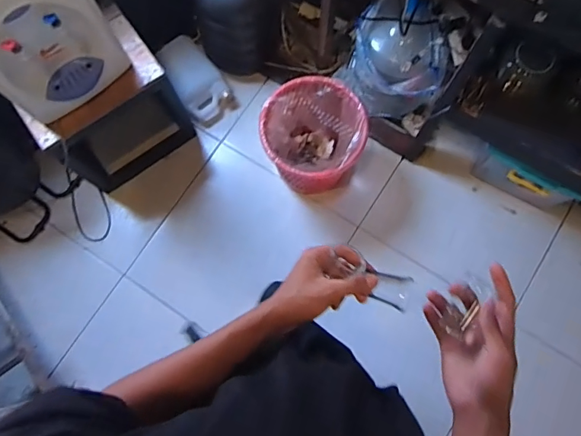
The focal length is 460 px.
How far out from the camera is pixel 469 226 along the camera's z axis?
1.652 meters

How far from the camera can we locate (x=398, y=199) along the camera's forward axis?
1.661 metres

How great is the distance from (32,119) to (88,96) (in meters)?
0.176

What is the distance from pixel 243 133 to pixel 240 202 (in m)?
0.283

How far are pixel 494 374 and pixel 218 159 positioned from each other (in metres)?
1.402

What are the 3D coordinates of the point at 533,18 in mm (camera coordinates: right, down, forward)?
(452, -370, 852)

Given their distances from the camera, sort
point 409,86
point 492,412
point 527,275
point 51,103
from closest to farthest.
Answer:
1. point 492,412
2. point 51,103
3. point 409,86
4. point 527,275

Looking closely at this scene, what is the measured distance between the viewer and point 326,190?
165.0 centimetres

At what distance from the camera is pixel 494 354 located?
498 millimetres

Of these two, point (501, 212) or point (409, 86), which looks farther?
point (501, 212)

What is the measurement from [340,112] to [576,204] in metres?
0.920

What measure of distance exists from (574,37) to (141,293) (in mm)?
1408

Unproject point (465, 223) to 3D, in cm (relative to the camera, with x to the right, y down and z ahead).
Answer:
(62.8, 2.0, 165.2)

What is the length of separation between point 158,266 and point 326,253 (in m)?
1.175

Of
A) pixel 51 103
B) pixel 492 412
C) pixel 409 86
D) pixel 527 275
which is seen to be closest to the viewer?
pixel 492 412

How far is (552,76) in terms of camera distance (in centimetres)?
124.2

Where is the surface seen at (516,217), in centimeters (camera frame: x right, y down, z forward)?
(80.6, -0.3, 163.7)

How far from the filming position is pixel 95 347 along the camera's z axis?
153.6 cm

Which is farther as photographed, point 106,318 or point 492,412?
point 106,318

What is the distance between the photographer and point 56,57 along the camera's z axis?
1.163m

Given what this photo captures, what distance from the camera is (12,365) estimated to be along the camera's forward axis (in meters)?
1.377

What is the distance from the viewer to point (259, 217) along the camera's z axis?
1654 mm

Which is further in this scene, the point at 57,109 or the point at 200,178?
the point at 200,178
